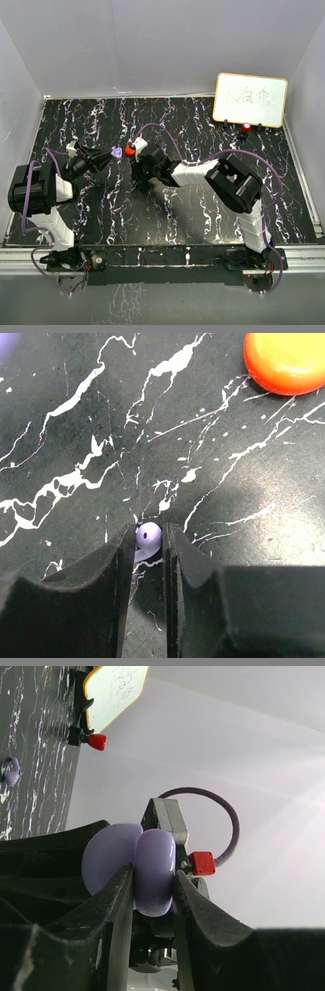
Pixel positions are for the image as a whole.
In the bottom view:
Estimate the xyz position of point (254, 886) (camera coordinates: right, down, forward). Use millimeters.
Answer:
(302, 192, 961)

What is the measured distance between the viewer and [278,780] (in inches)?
37.64

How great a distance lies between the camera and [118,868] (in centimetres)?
14.8

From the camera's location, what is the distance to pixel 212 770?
3.025ft

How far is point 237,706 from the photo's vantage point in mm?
933

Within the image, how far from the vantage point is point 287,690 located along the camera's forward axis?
83.5 cm

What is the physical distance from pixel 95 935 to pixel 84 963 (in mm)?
10

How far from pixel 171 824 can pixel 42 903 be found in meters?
0.110

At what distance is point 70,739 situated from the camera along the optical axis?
616 mm

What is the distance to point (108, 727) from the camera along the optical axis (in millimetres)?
860

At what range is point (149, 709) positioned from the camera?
0.886 metres

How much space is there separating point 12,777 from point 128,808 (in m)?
0.591

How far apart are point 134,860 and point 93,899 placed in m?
0.046

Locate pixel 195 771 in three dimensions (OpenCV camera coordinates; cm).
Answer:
(10.2, -17.9, 91.4)

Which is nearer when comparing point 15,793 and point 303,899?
point 15,793

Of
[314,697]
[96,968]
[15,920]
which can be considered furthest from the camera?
[314,697]

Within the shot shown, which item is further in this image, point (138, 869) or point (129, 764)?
point (129, 764)
